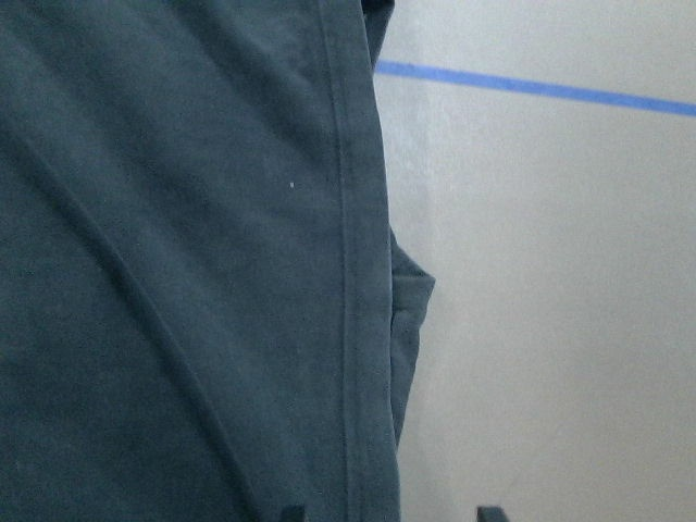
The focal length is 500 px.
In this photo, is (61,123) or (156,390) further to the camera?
(61,123)

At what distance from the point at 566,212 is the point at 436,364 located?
122mm

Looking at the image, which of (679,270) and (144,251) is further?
(679,270)

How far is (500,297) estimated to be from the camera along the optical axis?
26.5cm

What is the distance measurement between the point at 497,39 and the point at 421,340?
0.210 metres

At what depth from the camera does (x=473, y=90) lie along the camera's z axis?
31.0 centimetres

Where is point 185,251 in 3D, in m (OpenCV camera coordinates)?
(-0.075, -0.004, 0.232)

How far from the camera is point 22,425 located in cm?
20.1

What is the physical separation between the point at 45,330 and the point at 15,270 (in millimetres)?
30

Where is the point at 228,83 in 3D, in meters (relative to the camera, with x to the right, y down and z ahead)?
(-0.063, -0.093, 0.265)

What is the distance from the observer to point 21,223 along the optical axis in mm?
223

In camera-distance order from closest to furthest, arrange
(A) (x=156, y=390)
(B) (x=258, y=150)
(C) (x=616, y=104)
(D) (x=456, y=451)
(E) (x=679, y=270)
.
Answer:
(A) (x=156, y=390)
(D) (x=456, y=451)
(B) (x=258, y=150)
(E) (x=679, y=270)
(C) (x=616, y=104)

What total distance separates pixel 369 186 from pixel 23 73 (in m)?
0.179

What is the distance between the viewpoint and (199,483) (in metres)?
0.205

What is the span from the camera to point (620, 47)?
347 millimetres

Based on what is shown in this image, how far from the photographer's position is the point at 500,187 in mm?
289

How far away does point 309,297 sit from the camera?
234 millimetres

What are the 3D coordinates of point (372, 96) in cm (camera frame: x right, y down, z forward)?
(1.2, -8.4, 25.9)

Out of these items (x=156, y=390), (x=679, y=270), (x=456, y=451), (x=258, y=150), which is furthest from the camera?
(x=679, y=270)

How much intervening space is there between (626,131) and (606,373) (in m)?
0.160

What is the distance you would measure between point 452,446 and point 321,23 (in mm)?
225

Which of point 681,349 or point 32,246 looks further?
point 681,349

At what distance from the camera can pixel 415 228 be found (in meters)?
0.271
